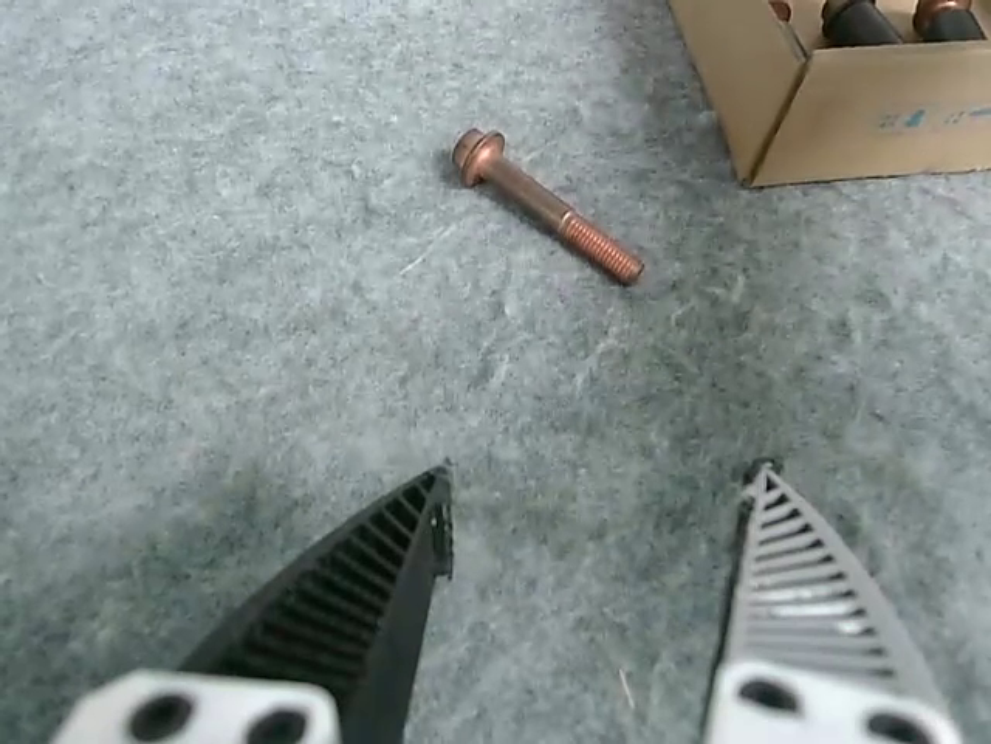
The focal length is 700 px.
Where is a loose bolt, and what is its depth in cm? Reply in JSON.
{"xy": [545, 203], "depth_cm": 23.2}
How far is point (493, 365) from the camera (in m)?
0.21
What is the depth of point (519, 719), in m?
0.16
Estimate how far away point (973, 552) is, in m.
0.18
